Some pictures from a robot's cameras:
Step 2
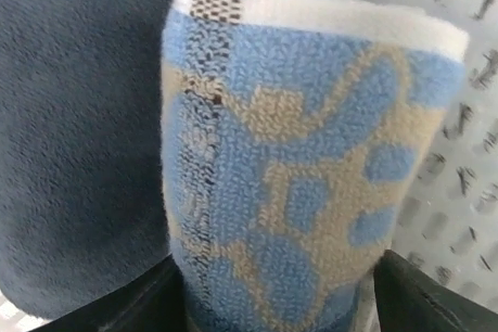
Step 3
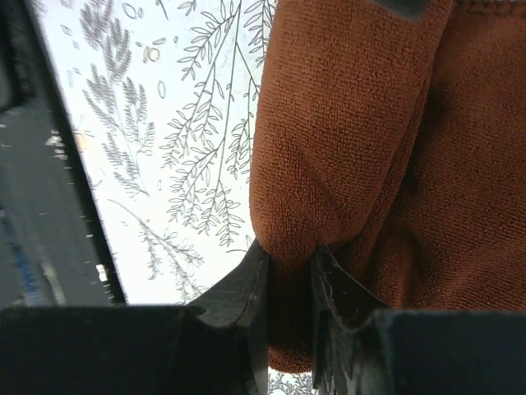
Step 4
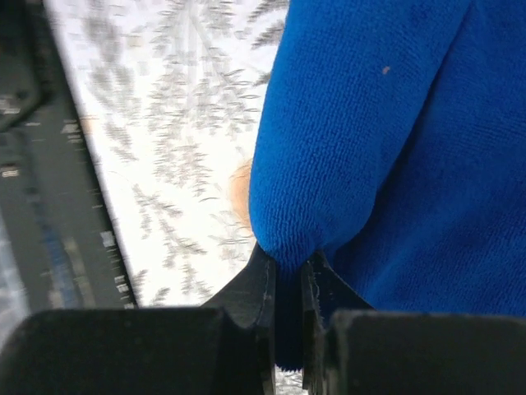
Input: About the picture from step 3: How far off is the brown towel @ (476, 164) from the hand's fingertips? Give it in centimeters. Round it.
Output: 8 cm
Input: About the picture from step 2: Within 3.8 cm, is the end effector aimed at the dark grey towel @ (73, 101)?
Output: no
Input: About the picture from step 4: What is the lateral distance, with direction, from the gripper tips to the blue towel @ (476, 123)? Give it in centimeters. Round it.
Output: 7 cm right
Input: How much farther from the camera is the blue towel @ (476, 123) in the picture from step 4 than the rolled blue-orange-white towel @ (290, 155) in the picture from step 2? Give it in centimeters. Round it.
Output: 4 cm
